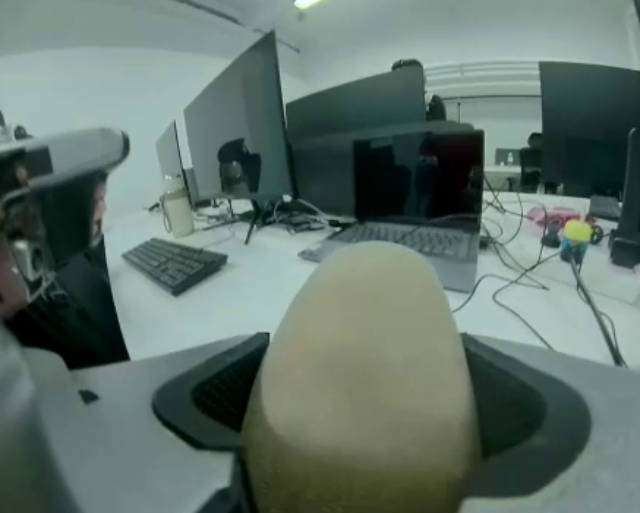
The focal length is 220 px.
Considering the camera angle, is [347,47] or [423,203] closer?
[423,203]

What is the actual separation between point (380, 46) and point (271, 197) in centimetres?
375.4

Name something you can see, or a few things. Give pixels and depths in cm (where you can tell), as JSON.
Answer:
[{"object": "glasses case", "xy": [363, 403]}, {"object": "laptop", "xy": [402, 238], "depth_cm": 42.6}]

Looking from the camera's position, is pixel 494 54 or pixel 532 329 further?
pixel 494 54

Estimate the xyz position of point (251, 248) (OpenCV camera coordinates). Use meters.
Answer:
(-0.166, -0.018, 0.533)

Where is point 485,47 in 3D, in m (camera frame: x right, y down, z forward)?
(2.051, -2.693, 1.598)

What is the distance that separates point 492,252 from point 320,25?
455.6cm

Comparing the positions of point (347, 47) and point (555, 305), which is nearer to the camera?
point (555, 305)

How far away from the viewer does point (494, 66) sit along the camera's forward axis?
1530 millimetres

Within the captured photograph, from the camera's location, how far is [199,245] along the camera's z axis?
61.8cm

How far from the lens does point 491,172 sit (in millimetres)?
2002

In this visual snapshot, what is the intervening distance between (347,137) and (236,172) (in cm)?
32.2

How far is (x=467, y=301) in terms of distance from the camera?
241 millimetres

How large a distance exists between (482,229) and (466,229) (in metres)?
0.060

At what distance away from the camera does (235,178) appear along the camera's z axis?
1.950 feet

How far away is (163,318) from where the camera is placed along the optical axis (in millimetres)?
306

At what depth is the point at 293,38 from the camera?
299.7cm

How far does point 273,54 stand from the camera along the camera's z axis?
0.341 m
